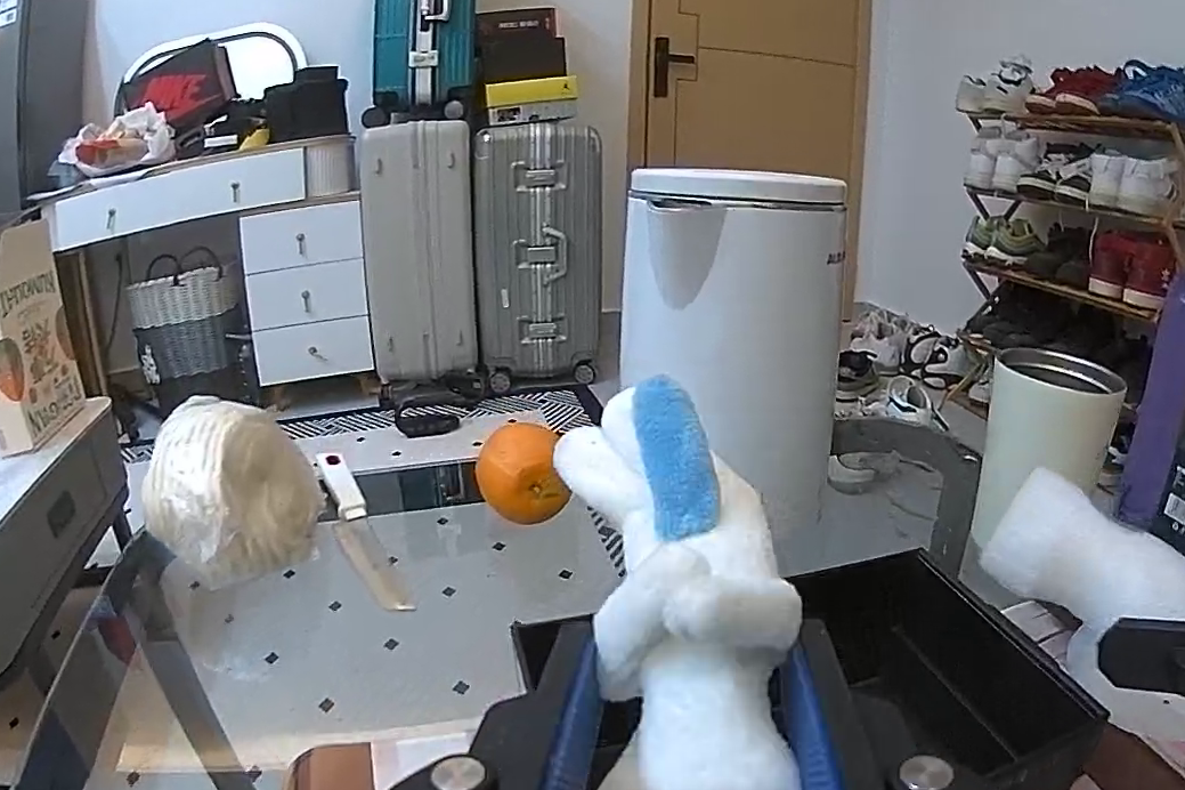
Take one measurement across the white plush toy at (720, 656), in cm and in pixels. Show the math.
Physical span ≈ 3.1 cm
Endpoints: (598, 666), (788, 651)
Span in the image = sqrt((788 - 598)^2 + (666 - 651)^2) = 191 px
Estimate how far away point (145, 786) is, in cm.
21.4
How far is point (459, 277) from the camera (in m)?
1.753
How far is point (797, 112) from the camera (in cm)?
236.3
